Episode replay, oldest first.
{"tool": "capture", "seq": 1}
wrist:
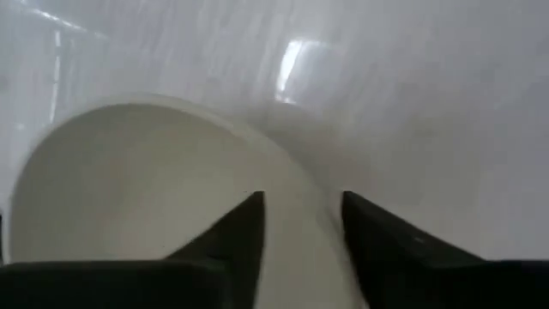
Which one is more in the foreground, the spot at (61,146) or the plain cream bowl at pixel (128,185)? Going with the spot at (61,146).
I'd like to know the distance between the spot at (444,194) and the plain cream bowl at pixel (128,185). Close to 158 mm.
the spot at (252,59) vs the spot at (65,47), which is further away I think the spot at (65,47).
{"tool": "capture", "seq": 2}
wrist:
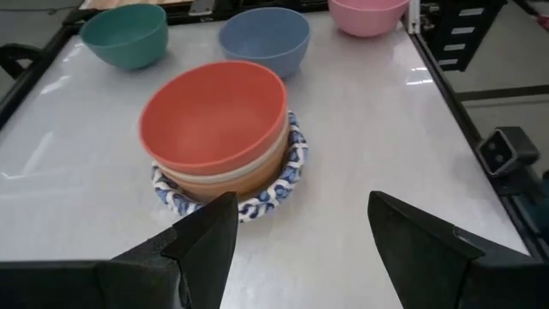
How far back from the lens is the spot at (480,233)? Approximately 301 mm.
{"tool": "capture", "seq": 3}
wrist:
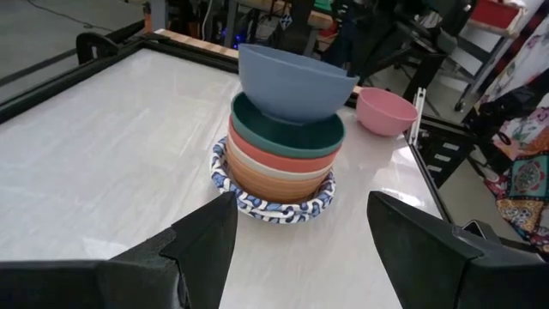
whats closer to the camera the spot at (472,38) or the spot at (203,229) It looks like the spot at (203,229) is nearer.
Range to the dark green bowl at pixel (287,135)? 332 mm or so.
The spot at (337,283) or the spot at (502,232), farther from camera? The spot at (502,232) is farther.
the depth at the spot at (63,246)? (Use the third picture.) Maybe 297 mm.
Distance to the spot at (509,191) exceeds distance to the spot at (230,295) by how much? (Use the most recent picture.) By about 2165 mm.
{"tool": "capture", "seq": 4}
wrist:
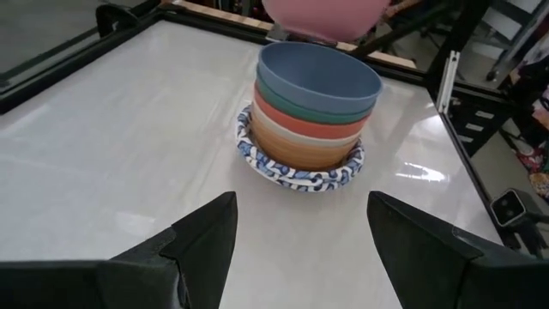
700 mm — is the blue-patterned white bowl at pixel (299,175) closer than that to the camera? Yes.
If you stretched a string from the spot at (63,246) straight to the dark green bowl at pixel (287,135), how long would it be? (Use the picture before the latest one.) ~275 mm
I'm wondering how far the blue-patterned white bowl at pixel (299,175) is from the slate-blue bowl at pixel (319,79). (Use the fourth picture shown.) Close to 139 mm.
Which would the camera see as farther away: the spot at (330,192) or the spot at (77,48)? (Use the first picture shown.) The spot at (77,48), I'd say.
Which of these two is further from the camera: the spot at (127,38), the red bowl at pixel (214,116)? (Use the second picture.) My answer is the spot at (127,38).
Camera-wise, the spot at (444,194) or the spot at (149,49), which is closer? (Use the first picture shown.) Going with the spot at (444,194).
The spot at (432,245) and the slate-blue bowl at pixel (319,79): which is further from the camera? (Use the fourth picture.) The slate-blue bowl at pixel (319,79) sits farther back.
